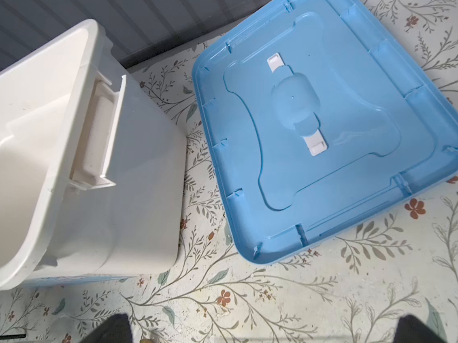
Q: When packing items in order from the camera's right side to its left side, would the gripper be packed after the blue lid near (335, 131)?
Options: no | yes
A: yes
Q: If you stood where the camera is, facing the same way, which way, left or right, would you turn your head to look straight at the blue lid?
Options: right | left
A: right
